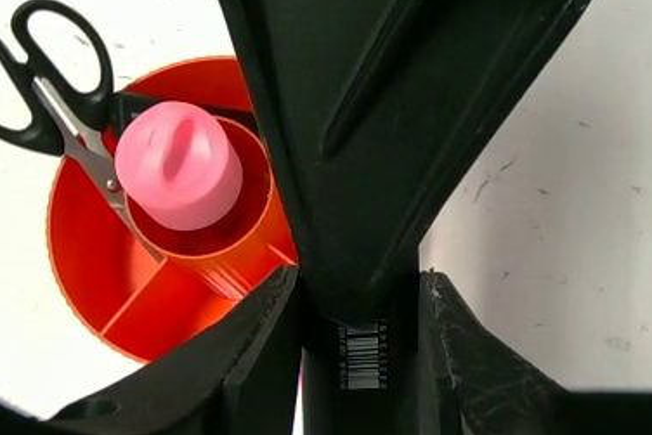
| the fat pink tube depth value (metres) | 0.242 |
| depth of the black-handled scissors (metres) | 0.290 |
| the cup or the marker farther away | cup |
